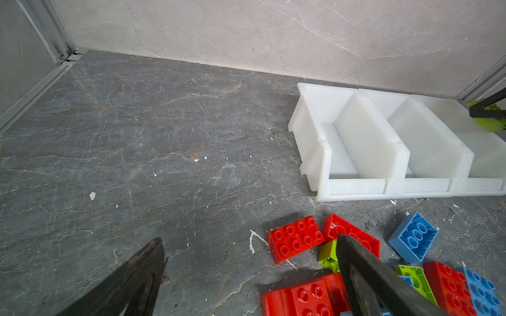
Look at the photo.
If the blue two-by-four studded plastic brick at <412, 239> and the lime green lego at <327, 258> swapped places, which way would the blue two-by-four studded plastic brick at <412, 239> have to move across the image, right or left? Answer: left
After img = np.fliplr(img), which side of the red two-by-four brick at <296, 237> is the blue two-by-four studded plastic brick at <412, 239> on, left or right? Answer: left
